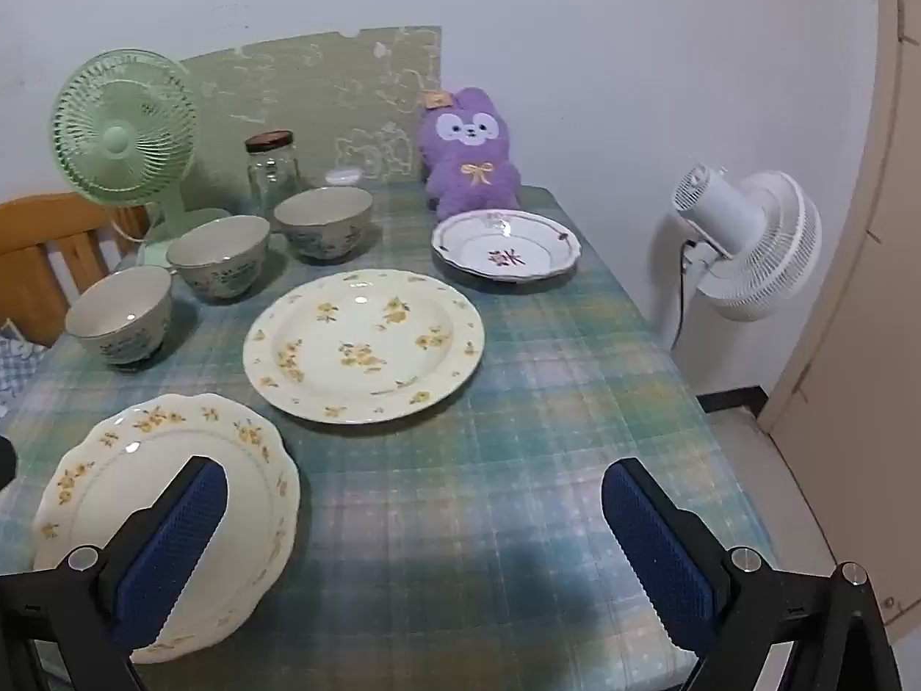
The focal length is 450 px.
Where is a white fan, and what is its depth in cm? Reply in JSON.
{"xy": [756, 251], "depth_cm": 57.1}
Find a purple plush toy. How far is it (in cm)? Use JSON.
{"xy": [463, 142], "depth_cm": 59.1}
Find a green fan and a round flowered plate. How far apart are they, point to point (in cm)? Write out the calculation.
Green fan: pixel (124, 111), depth ≈ 40.9 cm
Round flowered plate: pixel (357, 347), depth ≈ 41.1 cm
Gap across the image ≈ 39.9 cm
Depth gap = 41.1 − 40.9 = 0.2 cm
Total distance = √(gap across the image² + depth gap²) = √(39.9² + 0.2²) = 39.9 cm
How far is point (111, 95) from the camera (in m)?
0.40
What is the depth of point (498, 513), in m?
0.28
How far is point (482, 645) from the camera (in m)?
0.21
